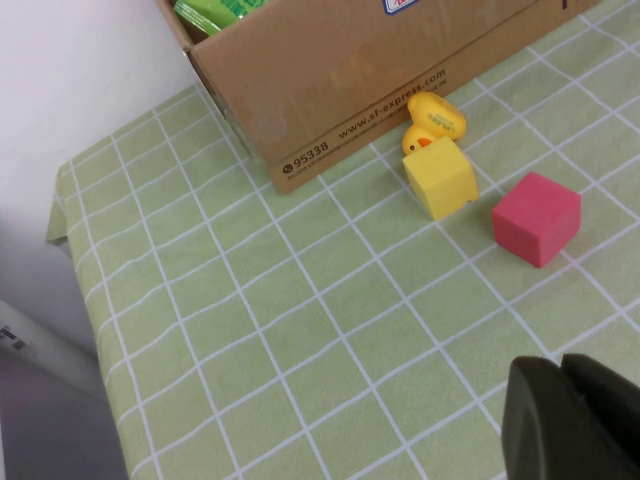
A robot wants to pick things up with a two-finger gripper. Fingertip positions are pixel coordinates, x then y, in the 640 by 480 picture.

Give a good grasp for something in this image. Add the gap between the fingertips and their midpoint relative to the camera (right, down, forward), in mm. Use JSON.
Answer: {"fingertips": [[405, 206], [478, 169]], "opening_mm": 59, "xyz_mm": [92, -43, 442]}

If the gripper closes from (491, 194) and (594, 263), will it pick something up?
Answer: Yes

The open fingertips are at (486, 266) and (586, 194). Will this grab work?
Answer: Yes

